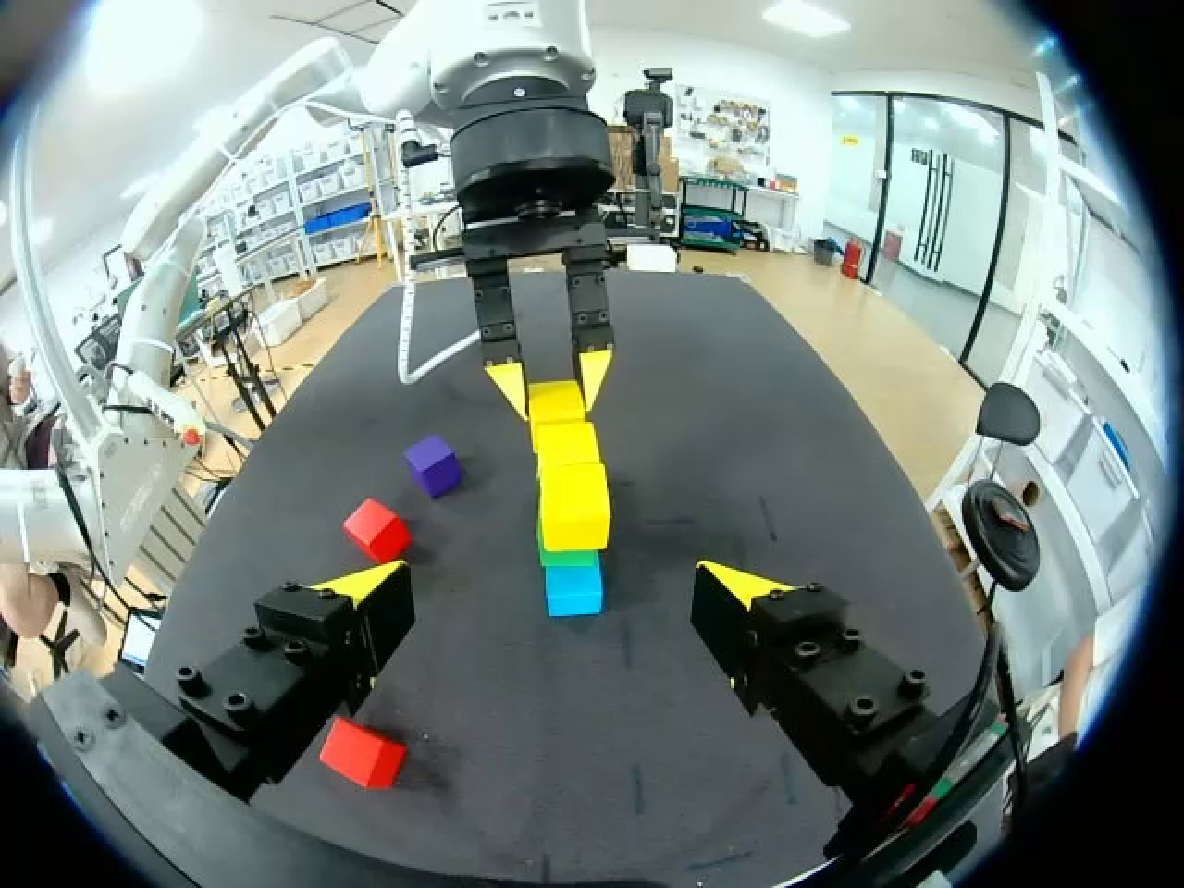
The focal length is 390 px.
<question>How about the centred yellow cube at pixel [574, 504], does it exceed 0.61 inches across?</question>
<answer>Yep</answer>
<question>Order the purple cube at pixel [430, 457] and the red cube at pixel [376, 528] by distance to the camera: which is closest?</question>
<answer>red cube</answer>
